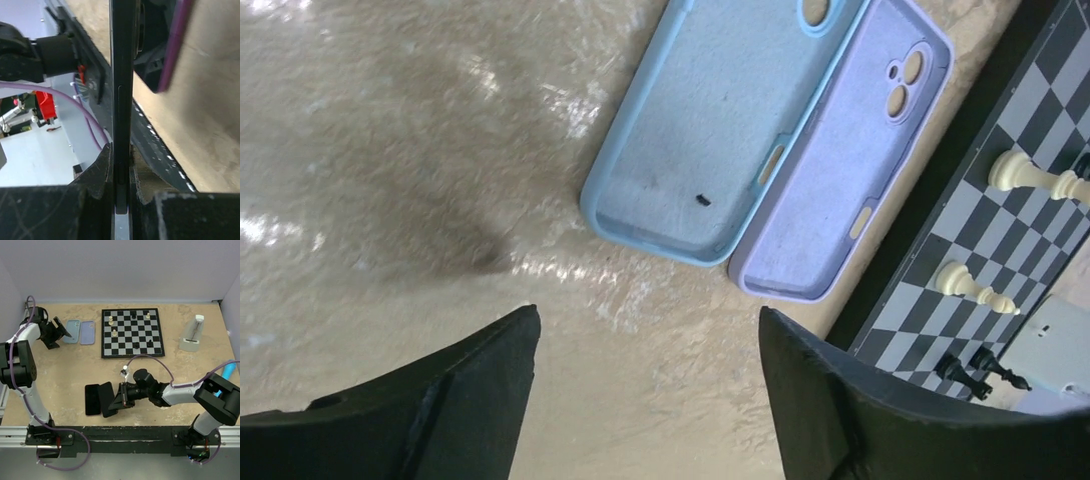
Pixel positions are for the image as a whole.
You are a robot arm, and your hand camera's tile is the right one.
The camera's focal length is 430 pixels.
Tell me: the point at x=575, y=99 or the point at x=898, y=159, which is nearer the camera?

The point at x=575, y=99

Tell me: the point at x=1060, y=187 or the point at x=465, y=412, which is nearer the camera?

The point at x=465, y=412

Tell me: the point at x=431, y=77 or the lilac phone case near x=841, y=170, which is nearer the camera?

The point at x=431, y=77

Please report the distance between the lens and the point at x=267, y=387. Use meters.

Roughly 0.137 metres

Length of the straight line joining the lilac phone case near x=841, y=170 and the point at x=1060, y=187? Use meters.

Roughly 0.133 metres

